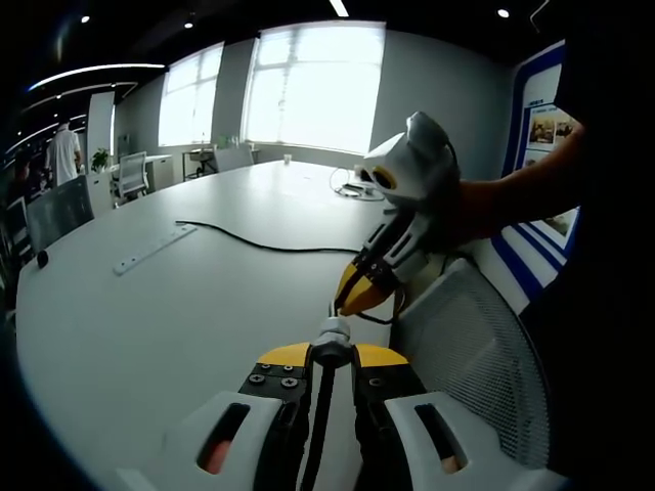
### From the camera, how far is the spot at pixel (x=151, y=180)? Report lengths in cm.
242.5

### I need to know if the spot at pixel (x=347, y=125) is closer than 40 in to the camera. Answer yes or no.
no

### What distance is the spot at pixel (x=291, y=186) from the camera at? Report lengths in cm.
110.2

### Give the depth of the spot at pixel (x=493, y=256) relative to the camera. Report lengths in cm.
167.9

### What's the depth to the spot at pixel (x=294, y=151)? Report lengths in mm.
2498

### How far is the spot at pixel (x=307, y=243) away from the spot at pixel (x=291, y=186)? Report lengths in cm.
63.4

